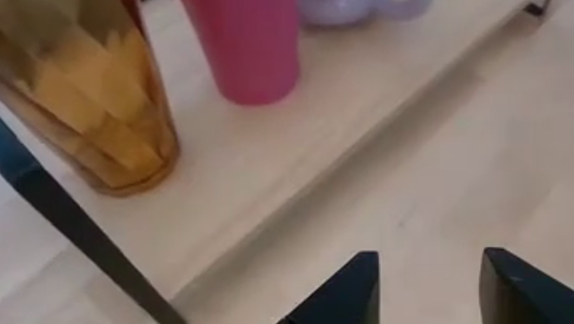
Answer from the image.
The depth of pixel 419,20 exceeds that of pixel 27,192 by twenty-two centimetres.
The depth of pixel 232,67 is thirty-four centimetres.
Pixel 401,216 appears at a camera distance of thirty-seven centimetres.
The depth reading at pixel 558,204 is thirty-six centimetres.
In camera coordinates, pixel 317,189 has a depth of thirty-nine centimetres.
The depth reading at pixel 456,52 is thirty-nine centimetres.
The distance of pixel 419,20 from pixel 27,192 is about thirty-one centimetres.
